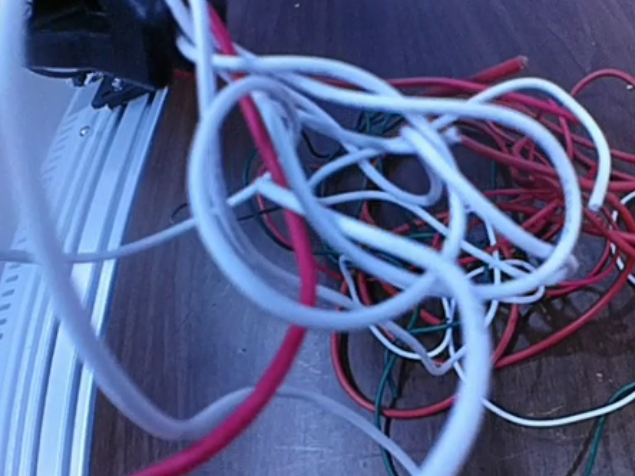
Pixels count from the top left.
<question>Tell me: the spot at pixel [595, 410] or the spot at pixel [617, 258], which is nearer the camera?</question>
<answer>spot at pixel [595, 410]</answer>
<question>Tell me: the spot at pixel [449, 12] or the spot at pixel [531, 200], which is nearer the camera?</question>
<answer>spot at pixel [531, 200]</answer>
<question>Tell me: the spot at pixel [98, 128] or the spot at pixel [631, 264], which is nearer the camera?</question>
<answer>spot at pixel [631, 264]</answer>
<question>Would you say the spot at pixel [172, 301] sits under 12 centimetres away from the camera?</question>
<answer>no</answer>
